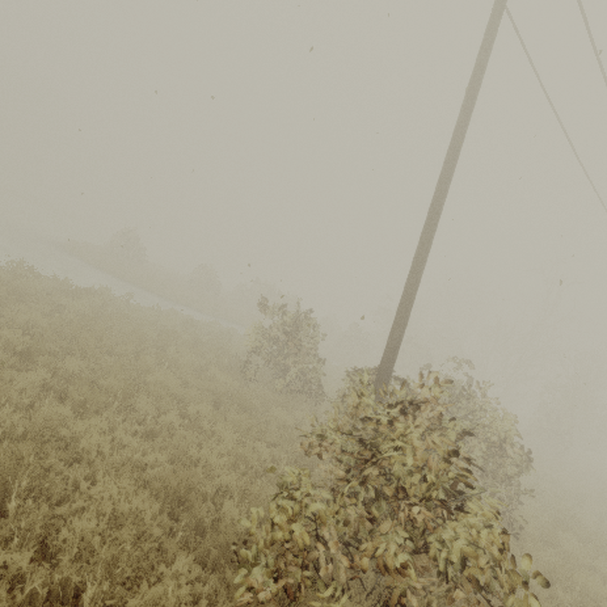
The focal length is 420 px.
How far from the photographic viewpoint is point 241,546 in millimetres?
4419

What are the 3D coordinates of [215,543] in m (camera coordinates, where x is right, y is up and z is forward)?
(-0.97, -2.65, 4.33)

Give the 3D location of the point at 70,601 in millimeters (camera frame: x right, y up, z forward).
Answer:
(-2032, -2600, 3322)

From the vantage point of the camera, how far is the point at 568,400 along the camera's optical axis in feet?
95.7

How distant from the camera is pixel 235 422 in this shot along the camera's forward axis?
310 inches

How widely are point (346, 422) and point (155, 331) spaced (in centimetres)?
1023

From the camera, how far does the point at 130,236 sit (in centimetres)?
2982

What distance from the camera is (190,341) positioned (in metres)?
13.7

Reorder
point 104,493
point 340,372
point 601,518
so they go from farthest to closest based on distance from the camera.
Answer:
point 340,372 → point 601,518 → point 104,493

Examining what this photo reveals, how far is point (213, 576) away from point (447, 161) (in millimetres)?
7875

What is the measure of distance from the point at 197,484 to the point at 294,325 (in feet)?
24.7

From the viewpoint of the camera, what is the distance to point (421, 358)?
3074 centimetres

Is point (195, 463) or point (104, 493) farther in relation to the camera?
point (195, 463)

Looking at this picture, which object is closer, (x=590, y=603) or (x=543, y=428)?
(x=590, y=603)

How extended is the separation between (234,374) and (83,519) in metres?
7.93

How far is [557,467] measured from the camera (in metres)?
21.3

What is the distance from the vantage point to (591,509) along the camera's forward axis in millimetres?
14766

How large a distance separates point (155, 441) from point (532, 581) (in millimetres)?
6975

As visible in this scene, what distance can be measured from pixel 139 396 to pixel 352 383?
14.0 feet

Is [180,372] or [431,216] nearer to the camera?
[431,216]

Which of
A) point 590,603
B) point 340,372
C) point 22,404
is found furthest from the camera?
point 340,372
